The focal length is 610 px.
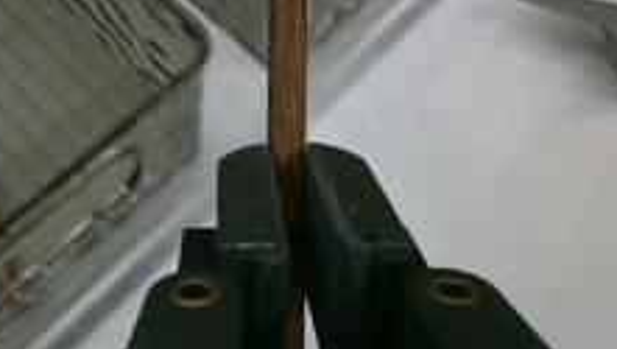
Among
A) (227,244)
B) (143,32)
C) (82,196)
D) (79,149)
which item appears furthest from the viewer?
(79,149)

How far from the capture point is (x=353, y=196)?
0.083 meters

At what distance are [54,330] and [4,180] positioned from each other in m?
0.061

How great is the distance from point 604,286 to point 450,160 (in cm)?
7.5

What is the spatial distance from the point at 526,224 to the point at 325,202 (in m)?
0.190

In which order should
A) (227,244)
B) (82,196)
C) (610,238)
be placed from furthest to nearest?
(610,238), (82,196), (227,244)

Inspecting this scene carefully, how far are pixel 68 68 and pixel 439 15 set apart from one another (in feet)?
0.539

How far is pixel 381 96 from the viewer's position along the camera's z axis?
26.1cm

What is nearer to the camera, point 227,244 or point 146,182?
point 227,244

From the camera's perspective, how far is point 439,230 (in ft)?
0.808

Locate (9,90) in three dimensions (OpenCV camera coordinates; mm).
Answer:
(-121, -34, 232)

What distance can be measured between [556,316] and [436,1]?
0.142m

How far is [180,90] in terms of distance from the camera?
17.0 cm

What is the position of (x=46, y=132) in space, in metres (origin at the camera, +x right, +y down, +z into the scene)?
(-0.104, -0.017, 0.229)

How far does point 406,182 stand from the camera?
0.250m

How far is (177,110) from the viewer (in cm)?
18.1

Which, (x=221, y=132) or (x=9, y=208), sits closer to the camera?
(x=9, y=208)

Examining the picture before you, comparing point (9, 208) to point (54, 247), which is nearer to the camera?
point (54, 247)

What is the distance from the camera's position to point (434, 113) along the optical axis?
10.33 inches

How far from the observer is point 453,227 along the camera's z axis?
0.248m

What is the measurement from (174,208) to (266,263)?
16.5 cm

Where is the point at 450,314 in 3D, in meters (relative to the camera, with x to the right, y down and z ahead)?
(0.015, 0.015, 0.067)

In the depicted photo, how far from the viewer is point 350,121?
25.5cm
